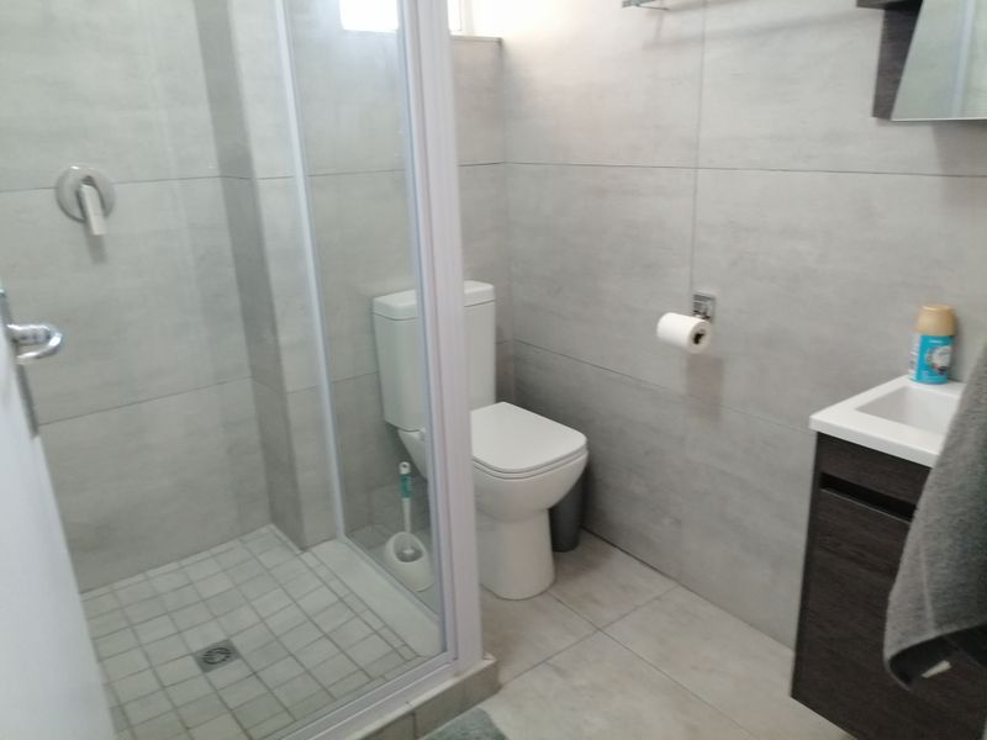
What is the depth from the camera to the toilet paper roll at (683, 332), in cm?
191.2
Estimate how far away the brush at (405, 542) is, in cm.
222.5
